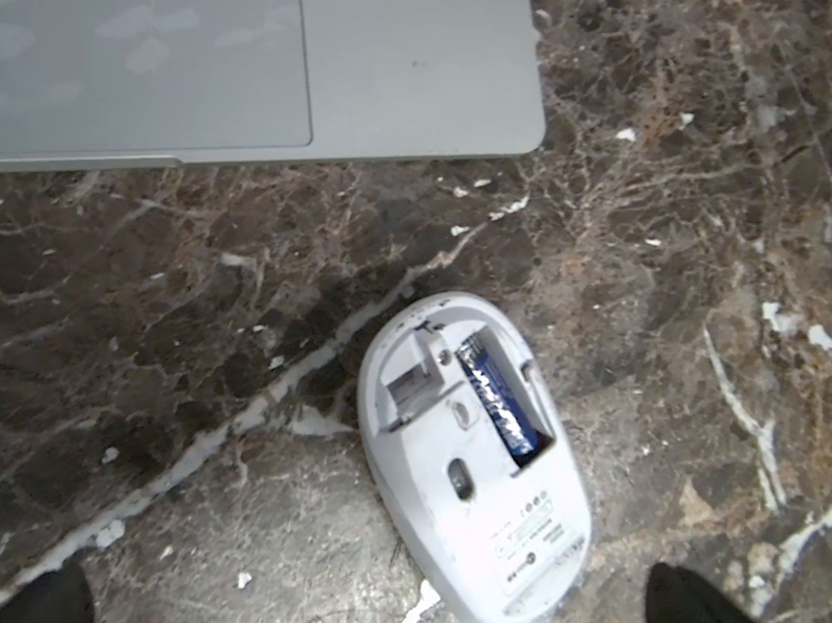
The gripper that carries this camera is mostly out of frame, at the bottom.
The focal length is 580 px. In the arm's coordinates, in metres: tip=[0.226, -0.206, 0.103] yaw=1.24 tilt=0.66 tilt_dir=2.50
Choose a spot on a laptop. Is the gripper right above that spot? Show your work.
Laptop: at (55, 0)
Spot straight below the gripper: (297, 485)
Offset right in the image ~ -0.077 m
Offset up in the image ~ 0.139 m
Image right, in the arm's axes = (cos(yaw), sin(yaw)) = (cos(1.24), sin(1.24)) = (0.325, 0.946)
Image up, in the arm's axes = (-sin(yaw), cos(yaw)) = (-0.946, 0.325)
Move = offset right * image right + offset up * image up = -0.077 * (0.325, 0.946) + 0.139 * (-0.946, 0.325) = (-0.157, -0.028) m
New position = tip + move = (0.226, -0.206) + (-0.157, -0.028) = (0.069, -0.234) m
Distance to move = sqrt((-0.157)**2 + (-0.028)**2) = 0.159 m
Lined up (within 0.02 m)? 0.159 >= 0.02, so no
